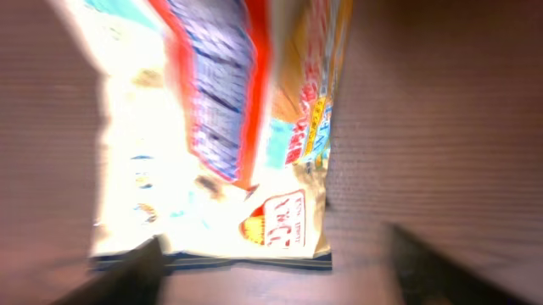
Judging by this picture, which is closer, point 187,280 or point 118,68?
point 118,68

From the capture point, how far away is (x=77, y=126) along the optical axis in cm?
15.8

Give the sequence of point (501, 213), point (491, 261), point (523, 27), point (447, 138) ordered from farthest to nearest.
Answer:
point (491, 261) → point (501, 213) → point (447, 138) → point (523, 27)

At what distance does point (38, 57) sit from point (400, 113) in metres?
0.187

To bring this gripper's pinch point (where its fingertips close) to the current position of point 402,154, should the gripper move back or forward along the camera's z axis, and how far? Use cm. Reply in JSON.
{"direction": "forward", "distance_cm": 5.8}

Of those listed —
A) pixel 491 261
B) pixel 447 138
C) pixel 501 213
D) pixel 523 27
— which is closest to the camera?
pixel 523 27

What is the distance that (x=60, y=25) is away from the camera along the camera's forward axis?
0.131 meters

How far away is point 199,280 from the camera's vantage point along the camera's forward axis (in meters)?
0.221

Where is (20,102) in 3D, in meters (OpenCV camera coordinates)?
(-0.139, -0.027, 0.152)

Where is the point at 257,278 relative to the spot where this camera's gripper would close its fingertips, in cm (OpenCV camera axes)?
(-0.9, 6.4, 11.9)

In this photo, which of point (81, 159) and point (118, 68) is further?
point (81, 159)

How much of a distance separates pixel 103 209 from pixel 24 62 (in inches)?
3.92

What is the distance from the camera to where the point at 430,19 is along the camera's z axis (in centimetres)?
11.9

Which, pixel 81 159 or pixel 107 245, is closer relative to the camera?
pixel 81 159

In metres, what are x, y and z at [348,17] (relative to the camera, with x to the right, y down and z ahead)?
(0.035, -0.059, 0.120)

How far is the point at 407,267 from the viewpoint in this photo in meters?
0.077

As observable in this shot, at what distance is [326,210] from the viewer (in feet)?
0.576

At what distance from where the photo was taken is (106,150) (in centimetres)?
16.5

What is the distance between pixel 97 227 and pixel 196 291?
9.4 centimetres

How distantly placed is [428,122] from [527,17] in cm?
5.6

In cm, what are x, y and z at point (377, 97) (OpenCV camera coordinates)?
(5.4, -2.7, 13.7)

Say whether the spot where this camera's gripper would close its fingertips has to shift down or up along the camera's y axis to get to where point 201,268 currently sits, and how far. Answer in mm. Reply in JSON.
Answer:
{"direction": "down", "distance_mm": 57}

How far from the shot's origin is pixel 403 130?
145 mm

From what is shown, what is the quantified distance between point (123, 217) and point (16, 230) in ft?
0.298

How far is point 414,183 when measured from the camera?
0.529 ft

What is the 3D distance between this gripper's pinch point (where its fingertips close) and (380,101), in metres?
0.093
